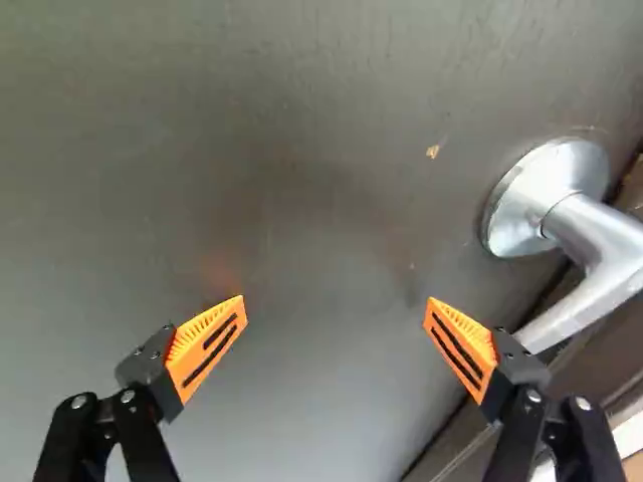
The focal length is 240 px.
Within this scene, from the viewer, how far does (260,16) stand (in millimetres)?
91

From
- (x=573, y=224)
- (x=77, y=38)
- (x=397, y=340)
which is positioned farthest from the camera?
(x=397, y=340)

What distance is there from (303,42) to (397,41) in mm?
41

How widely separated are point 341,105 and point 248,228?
0.260 ft

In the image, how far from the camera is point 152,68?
9.4 centimetres

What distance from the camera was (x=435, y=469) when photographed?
401mm

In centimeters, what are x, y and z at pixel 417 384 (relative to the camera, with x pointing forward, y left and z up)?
(26.4, -9.6, -14.8)

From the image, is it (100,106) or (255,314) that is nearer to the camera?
(100,106)

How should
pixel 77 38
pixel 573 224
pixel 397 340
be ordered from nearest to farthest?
pixel 77 38, pixel 573 224, pixel 397 340

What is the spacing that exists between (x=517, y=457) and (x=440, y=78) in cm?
15.8

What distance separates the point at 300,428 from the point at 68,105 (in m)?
0.316

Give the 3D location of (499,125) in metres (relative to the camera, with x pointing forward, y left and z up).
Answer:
(0.132, -0.094, 0.070)

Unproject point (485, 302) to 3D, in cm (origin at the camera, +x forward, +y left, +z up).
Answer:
(21.1, -13.7, -4.6)

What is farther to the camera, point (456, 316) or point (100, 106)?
point (456, 316)

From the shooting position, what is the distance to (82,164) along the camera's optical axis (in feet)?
0.347

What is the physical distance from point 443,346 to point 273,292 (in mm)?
114

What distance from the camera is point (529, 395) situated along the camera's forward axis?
100 millimetres

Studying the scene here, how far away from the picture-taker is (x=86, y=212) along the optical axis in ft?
0.381

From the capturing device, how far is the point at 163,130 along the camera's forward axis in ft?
0.343

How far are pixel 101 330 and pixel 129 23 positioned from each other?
0.550ft

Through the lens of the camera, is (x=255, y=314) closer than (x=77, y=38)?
No

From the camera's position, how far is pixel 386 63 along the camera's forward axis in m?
0.106

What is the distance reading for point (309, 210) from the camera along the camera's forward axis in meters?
0.137
